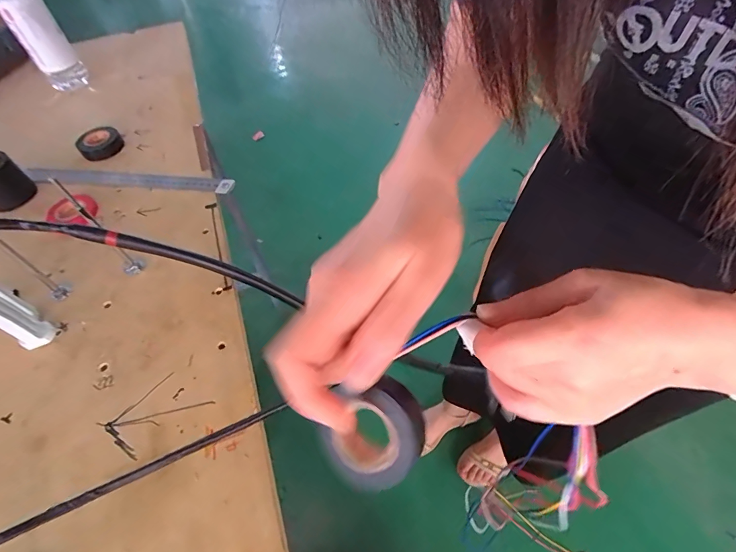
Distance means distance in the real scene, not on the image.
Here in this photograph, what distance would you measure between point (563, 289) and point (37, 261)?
1.855ft

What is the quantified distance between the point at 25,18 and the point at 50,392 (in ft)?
2.23

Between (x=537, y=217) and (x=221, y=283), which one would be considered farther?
(x=537, y=217)

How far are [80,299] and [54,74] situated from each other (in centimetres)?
56.5

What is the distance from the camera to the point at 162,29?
0.93 m

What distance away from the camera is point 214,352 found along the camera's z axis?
1.240 ft

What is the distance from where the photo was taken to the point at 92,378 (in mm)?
369

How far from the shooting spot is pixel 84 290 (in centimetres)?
43.3

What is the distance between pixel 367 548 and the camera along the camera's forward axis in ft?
2.94

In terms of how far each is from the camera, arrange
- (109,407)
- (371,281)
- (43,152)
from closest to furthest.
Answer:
(371,281) → (109,407) → (43,152)

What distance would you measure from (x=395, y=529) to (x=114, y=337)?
2.719 feet

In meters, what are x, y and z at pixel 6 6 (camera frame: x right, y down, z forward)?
(-0.598, -0.446, 0.639)

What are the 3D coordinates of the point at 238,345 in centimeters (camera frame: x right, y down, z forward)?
(-12.8, 6.9, 38.1)

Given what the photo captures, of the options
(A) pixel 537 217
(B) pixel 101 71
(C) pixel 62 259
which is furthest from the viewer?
(B) pixel 101 71

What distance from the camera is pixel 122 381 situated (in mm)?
365

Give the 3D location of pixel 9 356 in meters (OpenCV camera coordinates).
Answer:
(-0.361, 0.081, 0.389)

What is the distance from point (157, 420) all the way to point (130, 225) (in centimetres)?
27.5

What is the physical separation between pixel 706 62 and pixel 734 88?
19 mm

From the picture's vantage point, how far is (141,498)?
302mm

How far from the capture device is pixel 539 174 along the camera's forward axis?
0.56 m

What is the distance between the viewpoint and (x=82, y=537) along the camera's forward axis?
28.9 centimetres

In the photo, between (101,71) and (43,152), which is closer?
(43,152)

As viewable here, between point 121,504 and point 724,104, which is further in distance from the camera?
point 121,504
